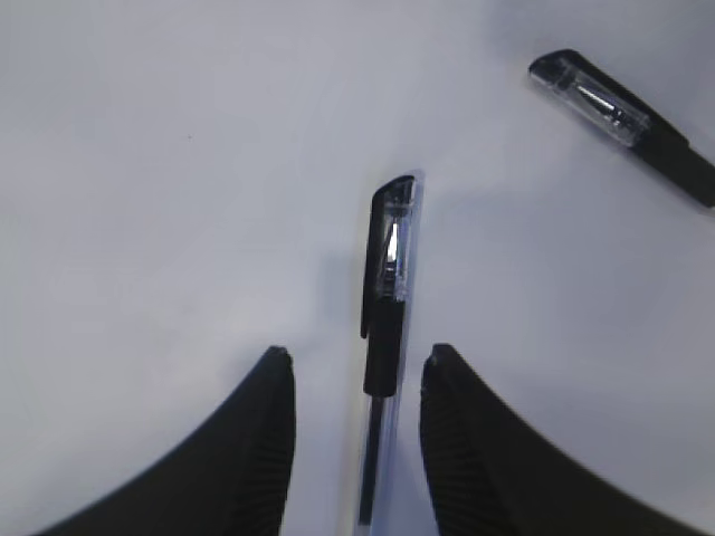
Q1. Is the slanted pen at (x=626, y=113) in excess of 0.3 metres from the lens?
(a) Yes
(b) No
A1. b

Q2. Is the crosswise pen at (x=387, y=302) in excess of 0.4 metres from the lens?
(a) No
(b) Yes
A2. a

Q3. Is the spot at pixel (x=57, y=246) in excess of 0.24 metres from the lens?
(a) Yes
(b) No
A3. b

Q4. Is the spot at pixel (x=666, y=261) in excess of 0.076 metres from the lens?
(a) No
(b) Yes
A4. b

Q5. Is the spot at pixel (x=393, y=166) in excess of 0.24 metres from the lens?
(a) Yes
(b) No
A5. b

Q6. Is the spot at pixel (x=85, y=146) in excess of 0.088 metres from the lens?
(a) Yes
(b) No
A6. a

